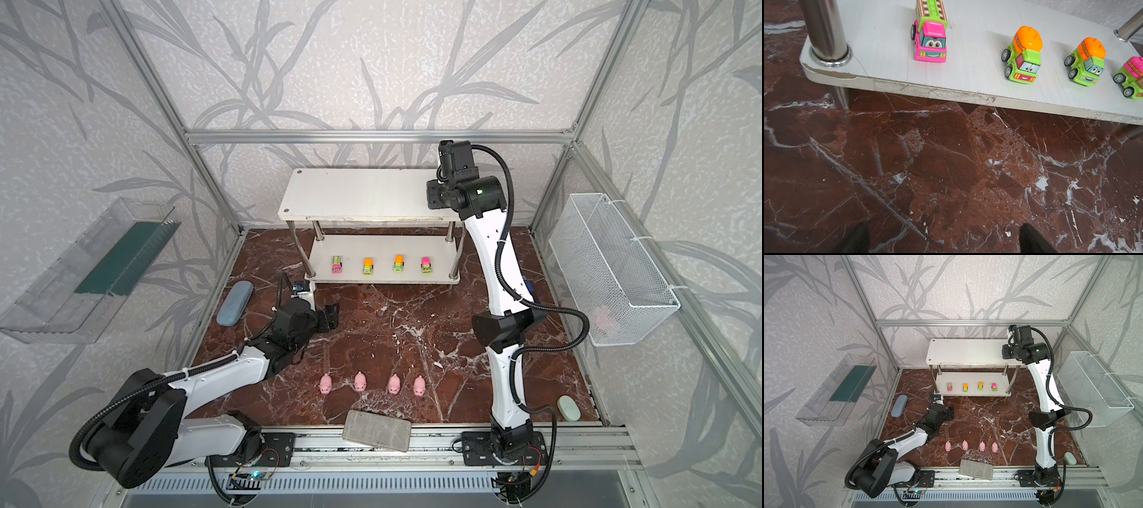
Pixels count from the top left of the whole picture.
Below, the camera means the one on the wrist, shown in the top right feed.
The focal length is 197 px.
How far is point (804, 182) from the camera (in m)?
0.171
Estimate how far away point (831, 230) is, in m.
0.161
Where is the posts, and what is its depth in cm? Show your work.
Position in the image: (815, 4)
Endpoints: (802, 10), (835, 1)
Size in the image = √((835 − 802)² + (10 − 1)²) = 34 px
Actual size ≈ 2.1 cm
Distance = focal length × actual size ÷ size in the image = 197 × 2.1 ÷ 34 = 12.2 cm
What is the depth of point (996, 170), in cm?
23.3
